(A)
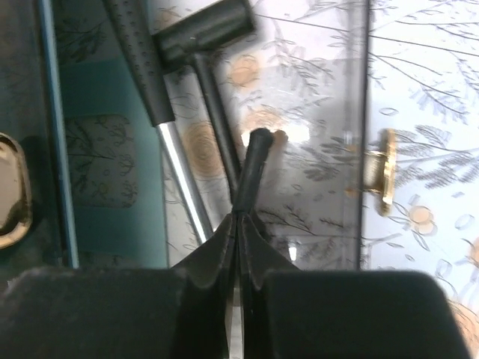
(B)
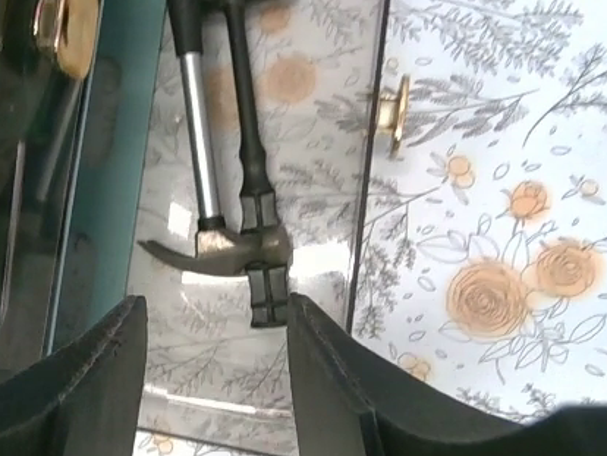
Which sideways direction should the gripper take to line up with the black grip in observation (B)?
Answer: Left
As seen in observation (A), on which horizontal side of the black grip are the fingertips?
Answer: Right
